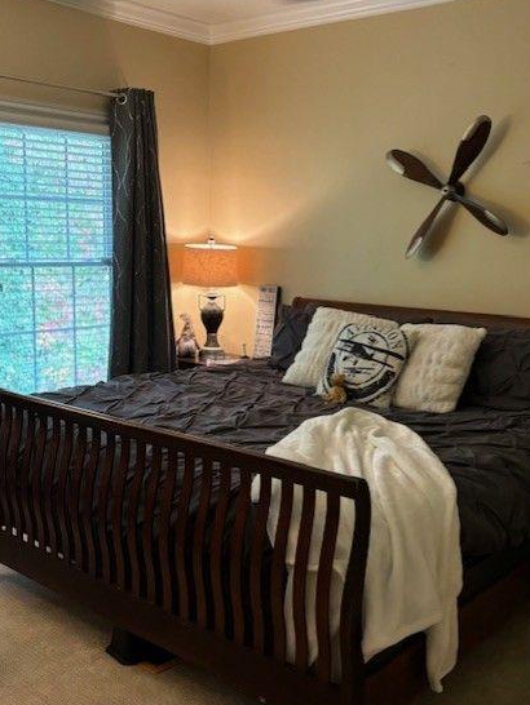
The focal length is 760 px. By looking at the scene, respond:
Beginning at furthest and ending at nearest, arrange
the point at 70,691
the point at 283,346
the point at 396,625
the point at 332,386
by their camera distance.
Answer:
the point at 283,346
the point at 332,386
the point at 70,691
the point at 396,625

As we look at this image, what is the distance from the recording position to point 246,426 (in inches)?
109

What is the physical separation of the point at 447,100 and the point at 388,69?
0.40 meters

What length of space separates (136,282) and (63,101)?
3.34ft

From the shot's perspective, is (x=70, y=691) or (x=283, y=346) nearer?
(x=70, y=691)

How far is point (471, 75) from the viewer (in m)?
3.68

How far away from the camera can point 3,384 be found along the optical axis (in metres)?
3.97

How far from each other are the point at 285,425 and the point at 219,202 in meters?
2.48

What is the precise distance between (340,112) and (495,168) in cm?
100

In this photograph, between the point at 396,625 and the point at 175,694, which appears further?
the point at 175,694

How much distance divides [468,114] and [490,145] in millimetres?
205

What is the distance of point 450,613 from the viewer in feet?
6.50

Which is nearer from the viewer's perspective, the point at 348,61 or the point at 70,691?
the point at 70,691

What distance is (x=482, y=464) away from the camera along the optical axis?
2.40 metres

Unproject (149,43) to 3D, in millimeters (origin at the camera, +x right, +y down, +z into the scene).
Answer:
(-669, -1792, 4423)

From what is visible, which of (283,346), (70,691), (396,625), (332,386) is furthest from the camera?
(283,346)

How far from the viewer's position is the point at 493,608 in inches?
93.2

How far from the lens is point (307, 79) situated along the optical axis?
14.2 ft

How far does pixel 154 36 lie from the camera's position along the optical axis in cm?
444

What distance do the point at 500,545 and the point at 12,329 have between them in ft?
9.03

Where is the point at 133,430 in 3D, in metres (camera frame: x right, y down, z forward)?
(-0.38, 0.23, 2.19)

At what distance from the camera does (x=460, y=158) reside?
3.65m

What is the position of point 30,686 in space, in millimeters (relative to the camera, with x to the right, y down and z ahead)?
(-712, 1015, 2295)
